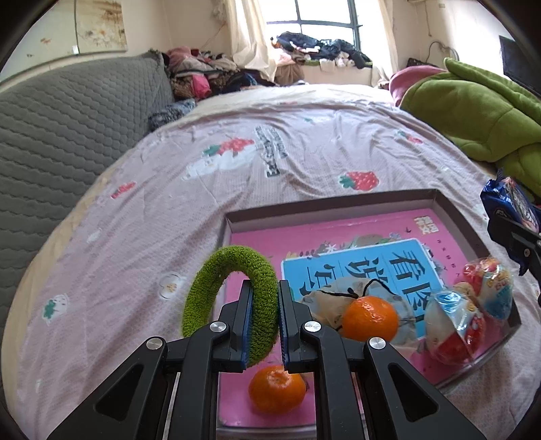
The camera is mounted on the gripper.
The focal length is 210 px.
**Could you estimate how far point (235,111) is from the camera?**
It's 25.3 in away.

**How far off is point (420,190) from whoever took this picture?**
I'd say 8.9 in.

**How much greater is the camera distance to point (167,215) than to point (368,266)?**
by 4.0 in

**Please report the distance between the lens and point (322,190).**
11.6 in from the camera.

**Tell me if point (255,350) is farther away than point (313,227). Yes or no?**
No

**Estimate, in the real 3D scene, the distance from point (368,266) to point (313,227).**
Roughly 3.1 in.

**Roughly how far is point (255,350) from point (420,190) in the actual scene?**
I'd say 11.0 in.

**what's the real distance point (235,111) to point (167,215)**
Looks like 21.0 in.

